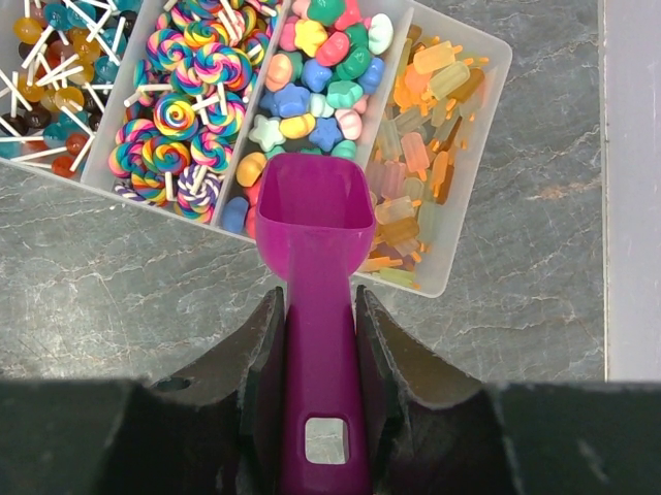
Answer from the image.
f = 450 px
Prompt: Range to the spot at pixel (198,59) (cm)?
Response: That's 26.1 cm.

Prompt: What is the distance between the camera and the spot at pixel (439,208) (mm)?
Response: It's 306 mm away.

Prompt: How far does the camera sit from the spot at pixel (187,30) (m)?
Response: I'd say 0.264 m.

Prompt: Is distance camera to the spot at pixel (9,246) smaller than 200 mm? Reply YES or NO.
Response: NO

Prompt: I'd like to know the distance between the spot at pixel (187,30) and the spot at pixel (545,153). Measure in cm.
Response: 27.7 cm or so.

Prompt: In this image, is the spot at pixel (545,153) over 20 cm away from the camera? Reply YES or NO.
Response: YES

